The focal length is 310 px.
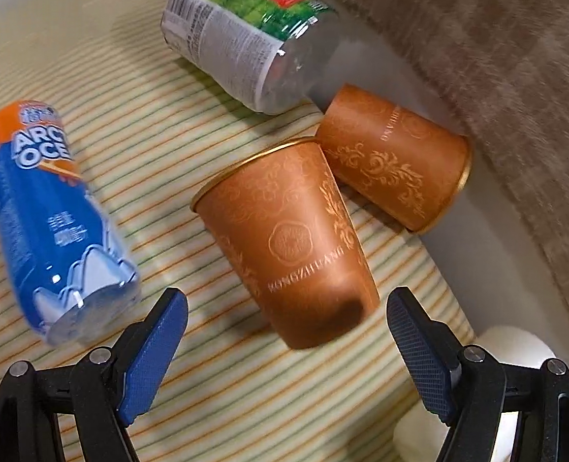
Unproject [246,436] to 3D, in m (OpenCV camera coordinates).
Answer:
(-0.021, 0.117, 0.149)

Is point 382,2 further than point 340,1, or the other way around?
point 340,1

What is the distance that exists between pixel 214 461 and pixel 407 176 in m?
0.19

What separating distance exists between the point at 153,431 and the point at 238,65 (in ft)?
0.68

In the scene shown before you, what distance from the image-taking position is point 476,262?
20.1 centimetres

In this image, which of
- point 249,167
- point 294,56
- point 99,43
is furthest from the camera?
point 99,43

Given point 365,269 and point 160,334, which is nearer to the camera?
point 160,334

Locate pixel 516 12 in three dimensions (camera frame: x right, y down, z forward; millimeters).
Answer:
(112, -102, 90)

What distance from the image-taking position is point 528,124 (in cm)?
12.1

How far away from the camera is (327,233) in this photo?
12.5 cm

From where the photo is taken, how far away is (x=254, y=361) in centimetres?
16.2

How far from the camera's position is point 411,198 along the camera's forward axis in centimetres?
15.9

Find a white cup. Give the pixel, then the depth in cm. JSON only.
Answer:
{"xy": [426, 439], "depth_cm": 12.2}

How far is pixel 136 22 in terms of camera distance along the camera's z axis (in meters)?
0.21

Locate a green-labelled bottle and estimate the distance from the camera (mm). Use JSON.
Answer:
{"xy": [244, 33], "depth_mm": 136}

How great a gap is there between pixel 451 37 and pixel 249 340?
20.4cm

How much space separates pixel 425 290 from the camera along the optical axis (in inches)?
7.61

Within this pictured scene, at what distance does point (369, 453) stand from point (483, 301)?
0.14m

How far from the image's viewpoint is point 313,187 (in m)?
0.12
